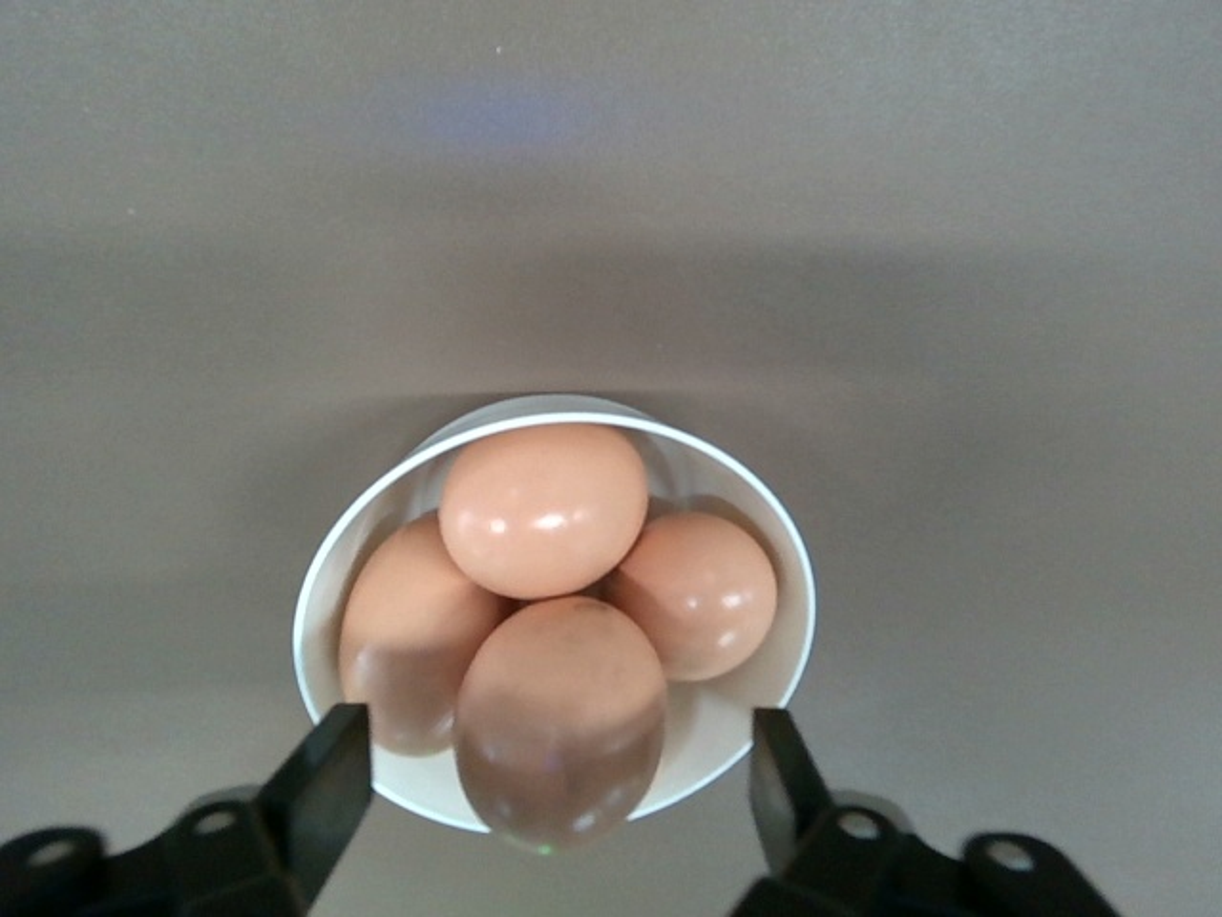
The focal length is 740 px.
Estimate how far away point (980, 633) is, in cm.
25.1
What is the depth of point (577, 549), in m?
0.157
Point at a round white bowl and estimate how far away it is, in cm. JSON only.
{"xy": [781, 554], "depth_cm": 18.1}
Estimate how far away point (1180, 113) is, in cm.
18.8
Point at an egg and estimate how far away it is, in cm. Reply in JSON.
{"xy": [560, 721], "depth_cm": 14.6}
